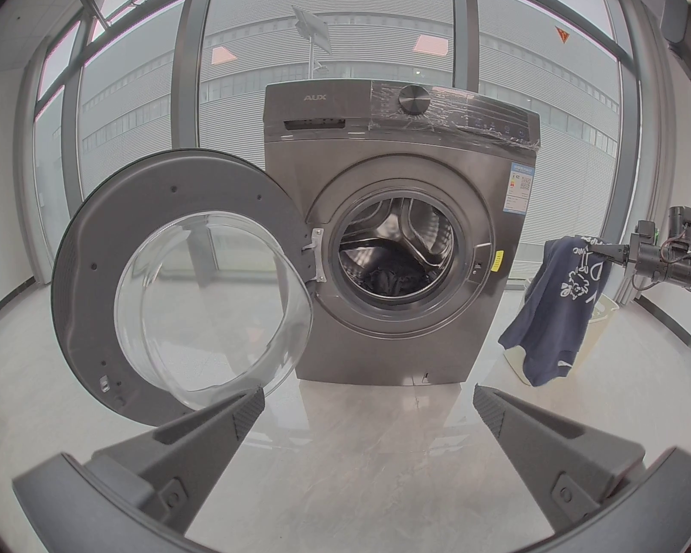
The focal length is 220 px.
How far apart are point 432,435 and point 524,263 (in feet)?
4.540

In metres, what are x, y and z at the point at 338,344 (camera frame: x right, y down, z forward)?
(-0.023, 0.193, 0.623)

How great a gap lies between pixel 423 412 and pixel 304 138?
0.802m

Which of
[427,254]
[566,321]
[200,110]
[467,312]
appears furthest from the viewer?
[200,110]

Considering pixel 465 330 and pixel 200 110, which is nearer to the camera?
pixel 465 330

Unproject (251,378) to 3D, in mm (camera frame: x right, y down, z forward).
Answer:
(-180, 192, 384)

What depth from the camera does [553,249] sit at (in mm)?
334

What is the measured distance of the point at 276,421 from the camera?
0.590 metres

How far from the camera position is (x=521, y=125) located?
32.0 cm

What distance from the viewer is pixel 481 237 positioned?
17.82 inches

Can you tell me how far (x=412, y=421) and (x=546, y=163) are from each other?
5.333ft

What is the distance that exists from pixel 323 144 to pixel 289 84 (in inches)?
5.64

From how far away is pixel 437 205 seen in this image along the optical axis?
0.430 m

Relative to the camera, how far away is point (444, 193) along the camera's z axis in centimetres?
42.6

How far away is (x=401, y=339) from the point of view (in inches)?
23.42

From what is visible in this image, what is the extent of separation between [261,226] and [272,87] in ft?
0.949

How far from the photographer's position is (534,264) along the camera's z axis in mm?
1282

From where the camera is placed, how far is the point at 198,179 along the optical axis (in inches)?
9.63

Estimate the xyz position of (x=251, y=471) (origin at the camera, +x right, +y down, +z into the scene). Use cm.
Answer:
(-26.0, 51.1, 44.8)

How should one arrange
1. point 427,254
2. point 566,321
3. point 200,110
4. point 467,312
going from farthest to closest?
point 200,110
point 427,254
point 467,312
point 566,321

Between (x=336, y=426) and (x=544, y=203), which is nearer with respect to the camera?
(x=336, y=426)

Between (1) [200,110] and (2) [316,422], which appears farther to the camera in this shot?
(1) [200,110]

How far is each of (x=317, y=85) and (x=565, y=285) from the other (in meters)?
0.613
